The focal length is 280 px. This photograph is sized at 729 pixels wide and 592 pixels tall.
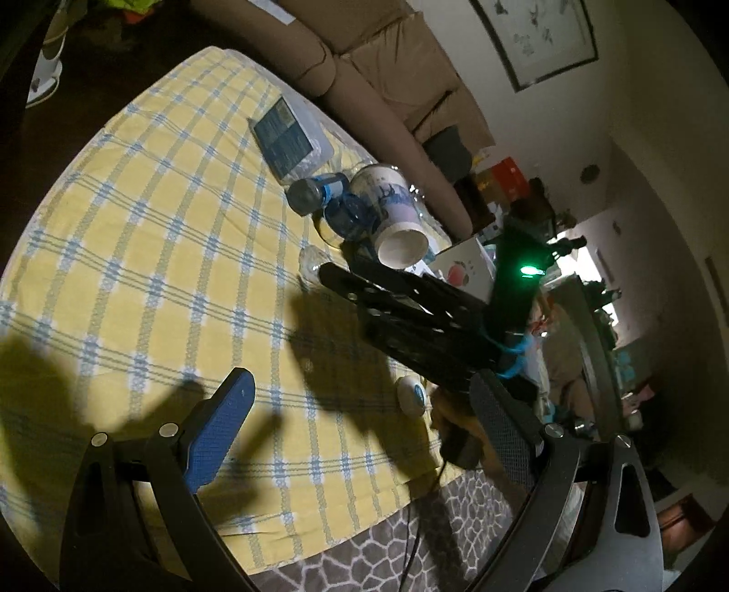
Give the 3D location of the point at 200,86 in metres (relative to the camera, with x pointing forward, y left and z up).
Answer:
(0.200, 0.171, 0.222)

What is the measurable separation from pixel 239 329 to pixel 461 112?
70.51 inches

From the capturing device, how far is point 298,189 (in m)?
0.250

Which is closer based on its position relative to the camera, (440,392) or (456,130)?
(440,392)

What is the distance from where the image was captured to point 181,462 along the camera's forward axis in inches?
2.22

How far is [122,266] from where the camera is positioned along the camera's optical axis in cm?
11.2

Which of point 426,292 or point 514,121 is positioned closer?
point 426,292

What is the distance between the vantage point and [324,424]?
0.612 ft

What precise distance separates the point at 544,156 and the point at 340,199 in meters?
2.833

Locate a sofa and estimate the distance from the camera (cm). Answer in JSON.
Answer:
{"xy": [387, 82], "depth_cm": 111.5}

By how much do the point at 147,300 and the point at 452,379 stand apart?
0.186 metres

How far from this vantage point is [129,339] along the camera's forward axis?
4.10 inches

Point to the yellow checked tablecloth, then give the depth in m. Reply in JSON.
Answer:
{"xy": [137, 255], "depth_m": 0.121}

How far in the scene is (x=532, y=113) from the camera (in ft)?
5.387

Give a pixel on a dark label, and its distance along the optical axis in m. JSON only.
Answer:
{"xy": [290, 137], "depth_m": 0.235}

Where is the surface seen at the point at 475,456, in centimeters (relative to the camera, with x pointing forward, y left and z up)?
(21.3, -10.6, -15.0)

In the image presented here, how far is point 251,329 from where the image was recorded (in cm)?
17.2

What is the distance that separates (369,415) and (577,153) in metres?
3.308

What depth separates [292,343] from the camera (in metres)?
0.196

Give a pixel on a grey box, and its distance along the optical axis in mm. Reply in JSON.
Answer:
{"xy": [460, 269], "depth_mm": 494}

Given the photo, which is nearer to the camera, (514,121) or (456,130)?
(456,130)
